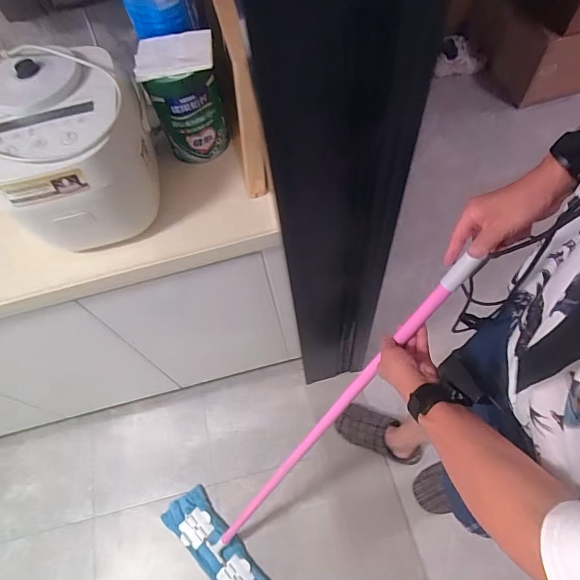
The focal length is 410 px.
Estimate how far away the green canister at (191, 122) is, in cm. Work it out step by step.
Edges: (177, 76), (202, 163)
True span ~ 17.1 cm
Span in the image = sqrt((202 - 177)**2 + (163 - 76)**2) = 91 px
Distance from the camera = focal length * true span / span in the image = 410 * 17.1 / 91 = 77.0 cm
